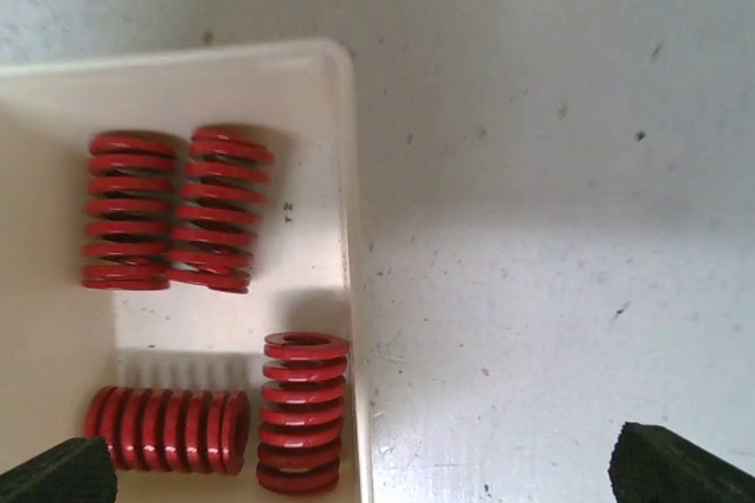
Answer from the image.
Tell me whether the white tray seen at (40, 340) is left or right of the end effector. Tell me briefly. Left.
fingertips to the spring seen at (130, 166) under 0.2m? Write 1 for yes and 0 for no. 1
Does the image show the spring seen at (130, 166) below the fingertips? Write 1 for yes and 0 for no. 0.
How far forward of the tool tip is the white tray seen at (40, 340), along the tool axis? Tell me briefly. The white tray seen at (40, 340) is 0.07m ahead.
